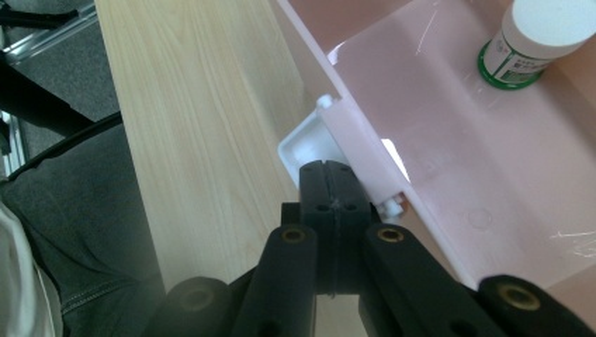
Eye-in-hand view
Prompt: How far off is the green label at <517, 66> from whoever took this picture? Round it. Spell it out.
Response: Seventeen centimetres.

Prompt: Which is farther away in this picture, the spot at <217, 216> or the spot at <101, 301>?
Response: The spot at <101, 301>.

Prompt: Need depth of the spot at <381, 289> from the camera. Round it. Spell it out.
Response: Seven centimetres.

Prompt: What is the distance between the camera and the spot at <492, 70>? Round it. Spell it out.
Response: Nineteen centimetres.

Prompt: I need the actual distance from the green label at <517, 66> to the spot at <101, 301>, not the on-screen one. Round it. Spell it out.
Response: Forty-one centimetres.

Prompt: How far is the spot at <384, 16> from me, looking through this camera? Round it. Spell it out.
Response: Twenty-three centimetres.

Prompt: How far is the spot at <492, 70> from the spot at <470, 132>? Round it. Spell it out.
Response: Four centimetres.

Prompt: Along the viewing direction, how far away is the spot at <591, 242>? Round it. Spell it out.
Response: Eighteen centimetres.

